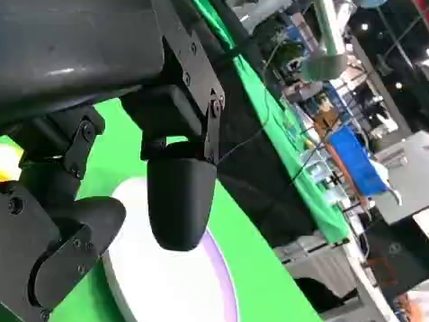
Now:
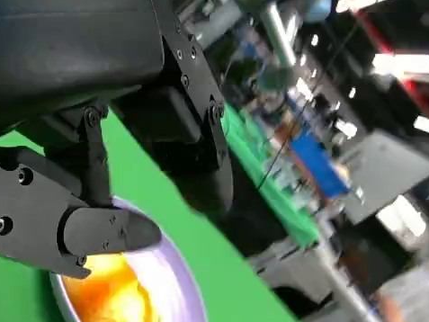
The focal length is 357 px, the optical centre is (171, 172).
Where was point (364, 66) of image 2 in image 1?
[416, 56]
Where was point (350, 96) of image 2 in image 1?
[396, 87]
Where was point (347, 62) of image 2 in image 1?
[398, 51]
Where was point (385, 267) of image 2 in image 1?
[416, 271]
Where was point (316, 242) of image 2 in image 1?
[346, 239]
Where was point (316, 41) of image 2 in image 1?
[366, 27]
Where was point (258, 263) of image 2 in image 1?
[285, 254]
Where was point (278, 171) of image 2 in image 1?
[315, 164]
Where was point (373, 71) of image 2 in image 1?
[426, 62]
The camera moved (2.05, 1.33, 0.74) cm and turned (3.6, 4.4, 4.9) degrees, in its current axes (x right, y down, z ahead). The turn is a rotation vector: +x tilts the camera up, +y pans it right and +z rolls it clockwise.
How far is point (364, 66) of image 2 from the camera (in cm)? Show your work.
Same point in image 1: (416, 56)
Lens distortion: too large to triangulate
Depth ≈ 513.6 cm
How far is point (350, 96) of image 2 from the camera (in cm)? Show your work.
Same point in image 1: (396, 87)
Lens distortion: small
Corrected for the turn = (396, 87) rotated by (-3.6, -4.4, -4.9) degrees = (350, 97)
Parallax in y = 97 - 96 = 1 px, too small to triangulate
Depth ≈ 531.6 cm
